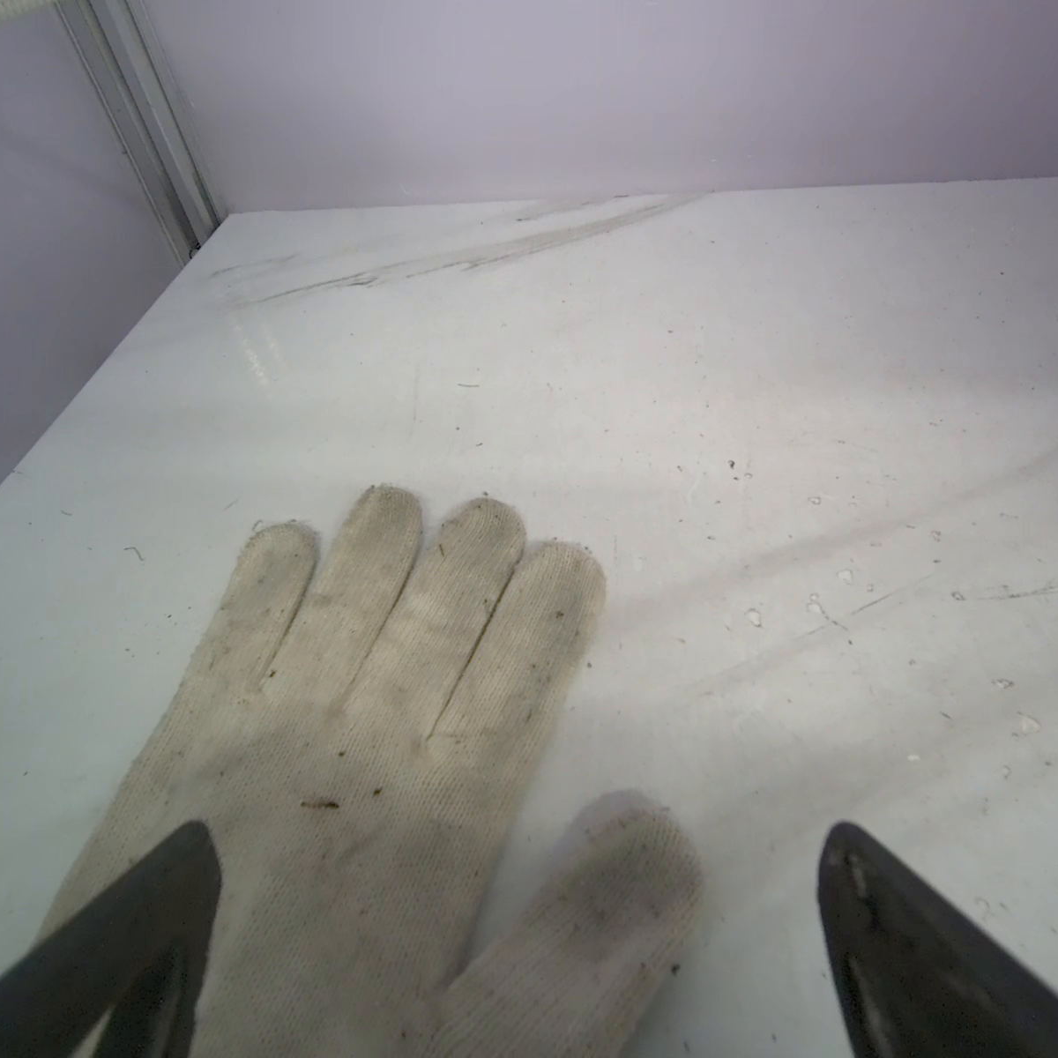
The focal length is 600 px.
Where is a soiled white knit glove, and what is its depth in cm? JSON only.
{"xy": [348, 740], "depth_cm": 16.1}
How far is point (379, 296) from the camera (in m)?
0.32
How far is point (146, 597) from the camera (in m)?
0.21
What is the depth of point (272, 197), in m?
0.43
